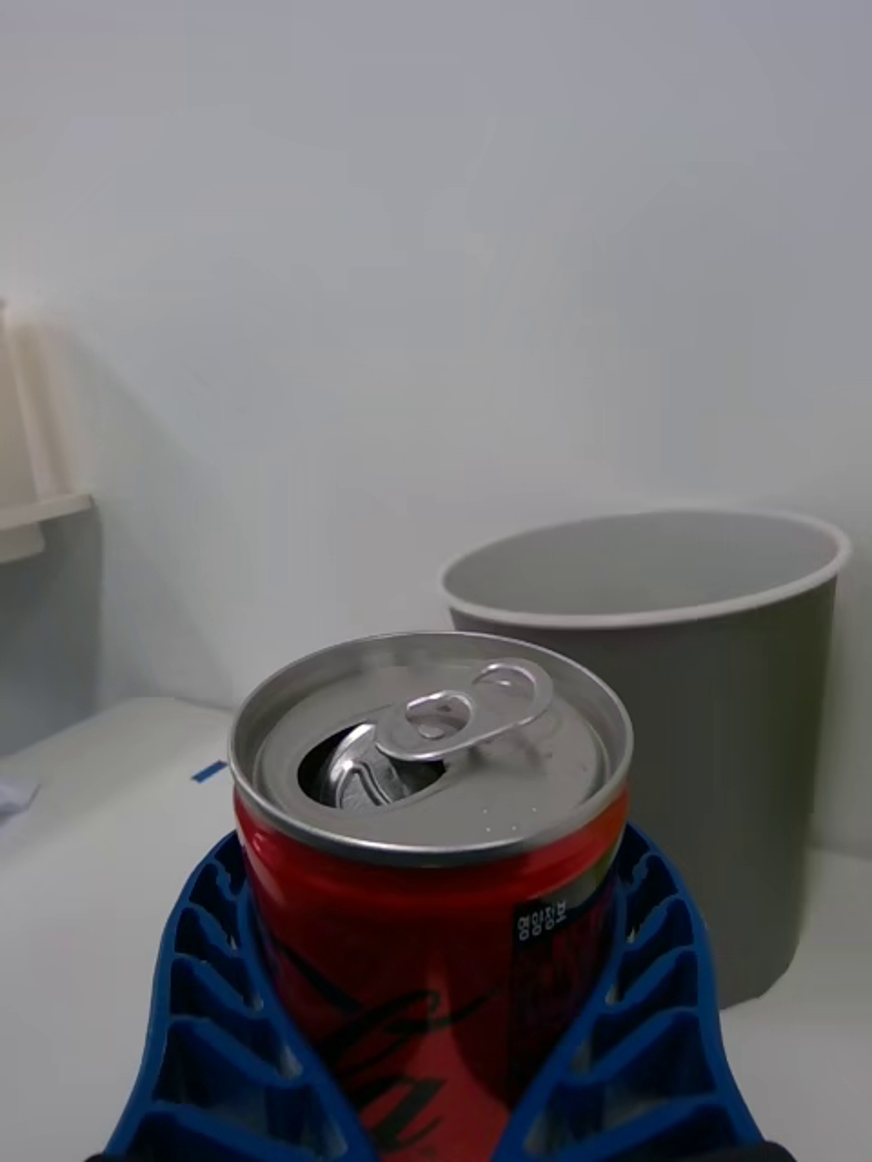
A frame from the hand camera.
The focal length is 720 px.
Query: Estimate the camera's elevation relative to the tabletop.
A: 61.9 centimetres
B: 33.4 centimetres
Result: B
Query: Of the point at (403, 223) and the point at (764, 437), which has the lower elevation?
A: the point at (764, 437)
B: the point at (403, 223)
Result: A
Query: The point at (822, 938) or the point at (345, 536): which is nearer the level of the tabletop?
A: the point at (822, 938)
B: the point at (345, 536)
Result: A
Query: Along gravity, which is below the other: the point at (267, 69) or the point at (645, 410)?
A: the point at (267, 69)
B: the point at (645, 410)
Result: B
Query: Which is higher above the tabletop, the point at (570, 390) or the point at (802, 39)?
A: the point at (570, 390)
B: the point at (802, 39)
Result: B
